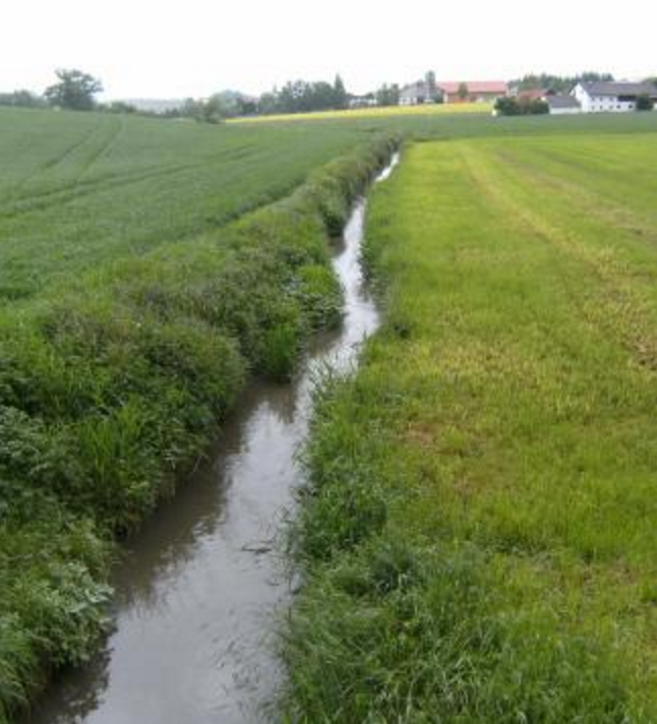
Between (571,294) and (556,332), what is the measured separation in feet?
7.50

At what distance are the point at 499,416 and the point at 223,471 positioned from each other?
284 centimetres

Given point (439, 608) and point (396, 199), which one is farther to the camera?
point (396, 199)

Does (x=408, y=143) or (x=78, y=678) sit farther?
(x=408, y=143)

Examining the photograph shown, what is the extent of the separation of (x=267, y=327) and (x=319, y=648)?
25.2ft

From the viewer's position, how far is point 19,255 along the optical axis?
14.6m

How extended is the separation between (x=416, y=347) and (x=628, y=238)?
345 inches

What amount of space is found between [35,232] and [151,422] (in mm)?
10939

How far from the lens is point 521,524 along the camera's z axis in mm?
6117

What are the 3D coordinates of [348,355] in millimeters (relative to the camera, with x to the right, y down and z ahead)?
(283, -94, 11938)

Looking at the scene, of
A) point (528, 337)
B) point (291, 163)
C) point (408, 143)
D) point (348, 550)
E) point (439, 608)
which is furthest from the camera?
point (408, 143)

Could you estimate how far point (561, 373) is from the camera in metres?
9.37

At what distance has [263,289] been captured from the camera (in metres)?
12.9

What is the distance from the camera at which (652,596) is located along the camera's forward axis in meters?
5.25

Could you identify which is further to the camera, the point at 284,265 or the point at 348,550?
the point at 284,265

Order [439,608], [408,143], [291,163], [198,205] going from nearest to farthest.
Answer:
[439,608], [198,205], [291,163], [408,143]

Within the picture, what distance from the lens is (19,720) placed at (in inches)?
199

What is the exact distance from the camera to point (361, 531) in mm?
6121

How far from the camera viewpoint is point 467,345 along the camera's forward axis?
10.6m

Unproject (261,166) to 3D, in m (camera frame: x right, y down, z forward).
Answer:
(-2.78, -8.17, 34.91)

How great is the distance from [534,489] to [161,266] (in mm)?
7207

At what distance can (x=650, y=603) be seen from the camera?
5.20m

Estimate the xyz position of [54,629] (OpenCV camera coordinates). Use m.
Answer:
(-1.74, 1.70, 5.32)
